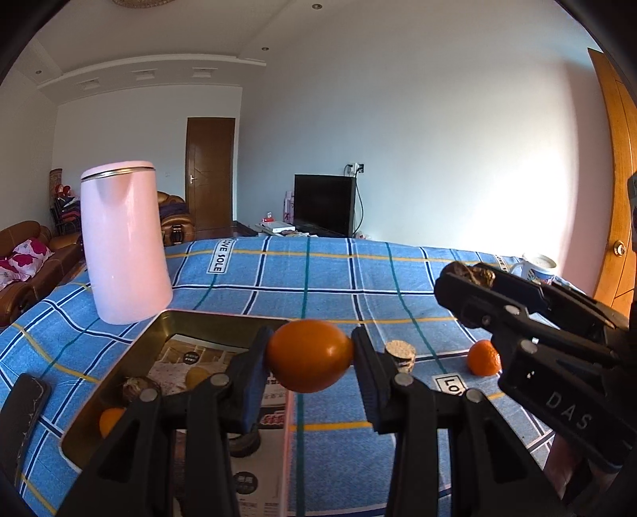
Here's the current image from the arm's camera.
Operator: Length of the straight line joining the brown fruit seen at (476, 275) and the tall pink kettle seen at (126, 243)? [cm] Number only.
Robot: 35.5
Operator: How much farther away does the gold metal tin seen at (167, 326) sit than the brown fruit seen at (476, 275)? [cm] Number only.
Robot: 11.7
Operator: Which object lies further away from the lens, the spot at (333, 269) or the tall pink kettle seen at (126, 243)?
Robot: spot at (333, 269)
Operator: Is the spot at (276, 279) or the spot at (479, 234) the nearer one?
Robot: spot at (276, 279)
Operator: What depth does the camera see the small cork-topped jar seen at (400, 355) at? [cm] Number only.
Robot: 21.2
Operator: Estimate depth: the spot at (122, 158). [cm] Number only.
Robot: 269.1
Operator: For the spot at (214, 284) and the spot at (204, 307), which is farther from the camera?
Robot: spot at (214, 284)
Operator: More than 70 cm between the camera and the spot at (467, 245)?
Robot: Yes
